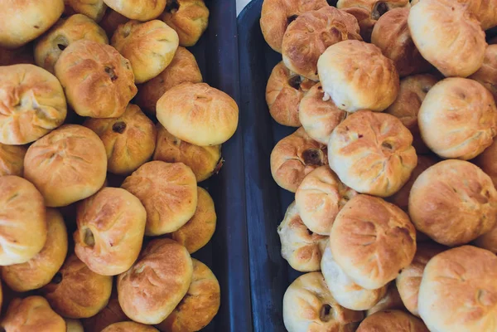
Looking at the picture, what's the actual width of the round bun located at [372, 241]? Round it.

3 inches

